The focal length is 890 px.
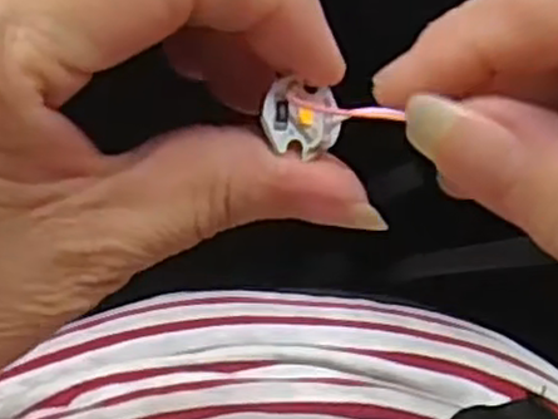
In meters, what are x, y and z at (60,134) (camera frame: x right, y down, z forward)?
(-0.033, -0.011, 0.133)

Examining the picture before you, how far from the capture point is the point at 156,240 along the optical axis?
0.151m

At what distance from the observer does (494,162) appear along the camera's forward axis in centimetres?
14.2

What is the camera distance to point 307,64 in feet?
0.495

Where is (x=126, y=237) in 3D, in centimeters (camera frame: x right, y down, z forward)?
(-2.6, 0.5, 14.8)

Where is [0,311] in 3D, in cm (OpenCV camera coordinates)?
(-4.4, 1.6, 14.1)

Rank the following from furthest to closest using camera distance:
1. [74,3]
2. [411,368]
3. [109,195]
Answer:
[411,368] > [109,195] > [74,3]

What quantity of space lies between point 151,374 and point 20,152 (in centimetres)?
16.7

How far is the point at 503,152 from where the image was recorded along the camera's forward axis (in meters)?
0.141

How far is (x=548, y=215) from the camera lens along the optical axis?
14.1cm

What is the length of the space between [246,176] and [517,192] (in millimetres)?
45

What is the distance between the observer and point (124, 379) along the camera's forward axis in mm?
285

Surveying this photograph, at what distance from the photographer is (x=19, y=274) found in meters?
0.139

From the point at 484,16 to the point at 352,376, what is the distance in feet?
0.532

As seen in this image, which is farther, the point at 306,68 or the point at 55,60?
the point at 306,68

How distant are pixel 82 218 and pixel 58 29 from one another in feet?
0.114

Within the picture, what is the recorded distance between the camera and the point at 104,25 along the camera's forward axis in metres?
0.125

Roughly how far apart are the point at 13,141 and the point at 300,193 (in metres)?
0.052

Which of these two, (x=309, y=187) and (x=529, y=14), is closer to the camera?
(x=529, y=14)

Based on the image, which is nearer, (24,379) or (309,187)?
(309,187)

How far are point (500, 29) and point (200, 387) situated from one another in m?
0.166

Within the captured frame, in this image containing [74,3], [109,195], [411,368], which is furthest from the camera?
[411,368]

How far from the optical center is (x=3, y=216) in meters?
0.134
